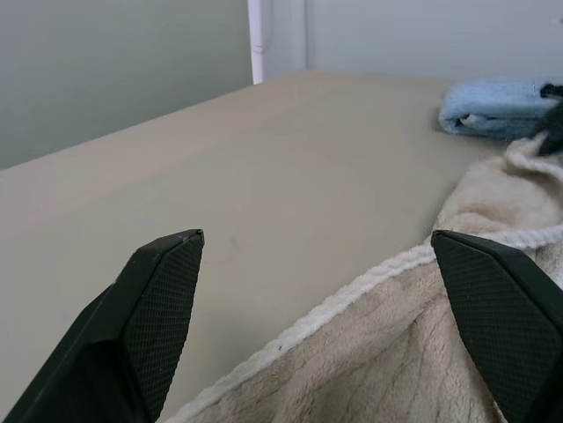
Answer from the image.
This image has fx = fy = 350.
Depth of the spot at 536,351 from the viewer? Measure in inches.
2.5 inches

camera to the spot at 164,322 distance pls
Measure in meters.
0.074 meters

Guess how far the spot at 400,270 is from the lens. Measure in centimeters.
15.9 centimeters

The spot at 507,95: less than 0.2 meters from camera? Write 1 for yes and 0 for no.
0

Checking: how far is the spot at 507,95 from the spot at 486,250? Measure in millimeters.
415 millimeters

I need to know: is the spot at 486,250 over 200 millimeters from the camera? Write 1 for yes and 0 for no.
0

